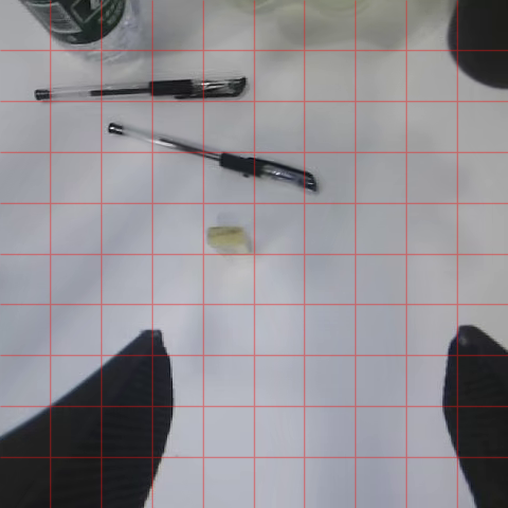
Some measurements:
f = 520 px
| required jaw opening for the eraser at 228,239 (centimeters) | 2.6 |
